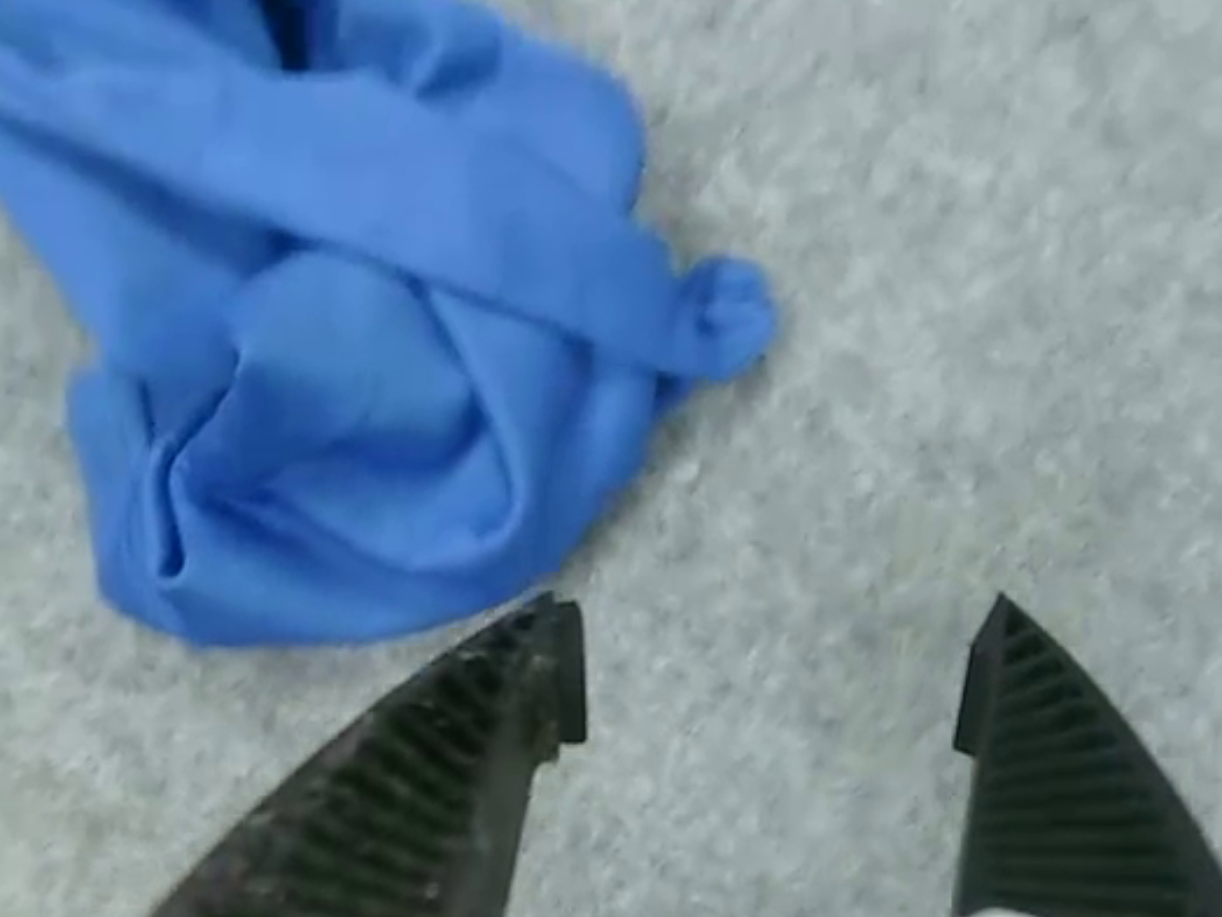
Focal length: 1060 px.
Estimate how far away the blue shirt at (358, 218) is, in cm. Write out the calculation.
Real span ≈ 13.1 cm
Endpoints: (78, 319), (640, 118)
Span in the image = √((640 - 78)² + (319 - 118)²) = 597 px
Depth = focal length × real span / span in the image = 1060 × 13.1 / 597 = 23.3 cm
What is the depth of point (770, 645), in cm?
28.1
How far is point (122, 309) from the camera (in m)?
0.225
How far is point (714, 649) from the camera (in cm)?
27.8
